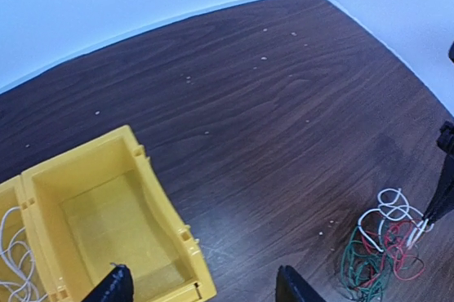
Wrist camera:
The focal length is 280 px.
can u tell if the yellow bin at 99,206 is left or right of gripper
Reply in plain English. From what I can see, left.
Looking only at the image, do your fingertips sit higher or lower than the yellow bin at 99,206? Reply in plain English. In the image, the fingertips appear lower than the yellow bin at 99,206.
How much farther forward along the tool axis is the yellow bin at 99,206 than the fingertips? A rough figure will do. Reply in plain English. It's 17 cm.
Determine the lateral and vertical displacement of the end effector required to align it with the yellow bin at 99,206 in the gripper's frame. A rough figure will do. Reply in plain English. Move 12 cm left and 11 cm down.
